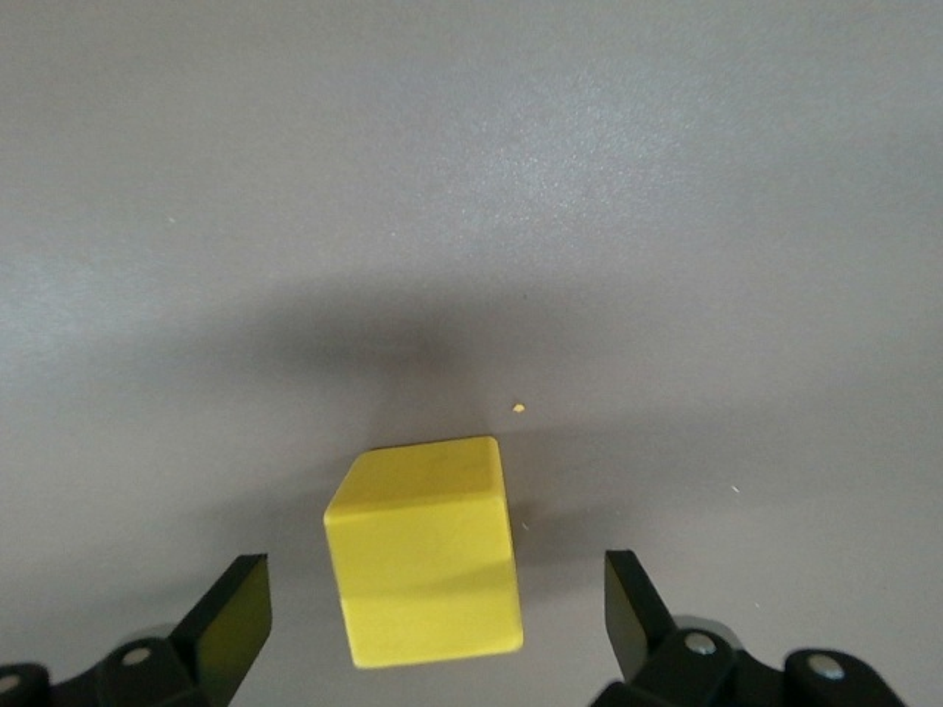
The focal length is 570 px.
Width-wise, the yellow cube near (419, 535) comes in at five centimetres.
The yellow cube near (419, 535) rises five centimetres from the table.
